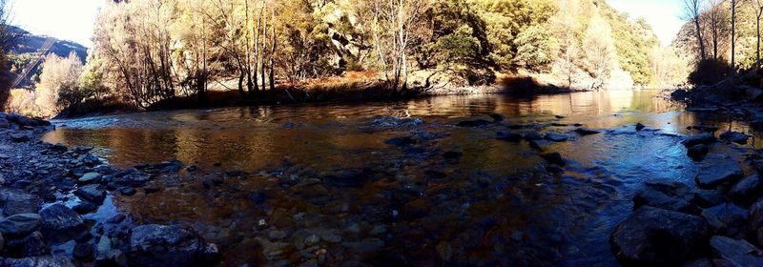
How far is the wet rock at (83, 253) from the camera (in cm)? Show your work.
Edges: (72, 252), (94, 252)
Actual span: about 21.3 cm
Apparent span = 94 - 72 = 22 px
Focal length: about 390 px
Distance from the camera = focal length * actual span / apparent span = 390 * 21.3 / 22 = 377.6 cm
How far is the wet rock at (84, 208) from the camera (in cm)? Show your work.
Edges: (72, 210), (95, 203)
Actual span: about 29.7 cm
Apparent span = sqrt((95 - 72)^2 + (210 - 203)^2) = 24 px
Distance from the camera = focal length * actual span / apparent span = 390 * 29.7 / 24 = 482.6 cm
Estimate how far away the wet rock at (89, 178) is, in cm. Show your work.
Edges: (78, 181), (100, 174)
Actual span: about 39.6 cm
Apparent span = sqrt((100 - 78)^2 + (181 - 174)^2) = 23 px
Distance from the camera = focal length * actual span / apparent span = 390 * 39.6 / 23 = 671.5 cm
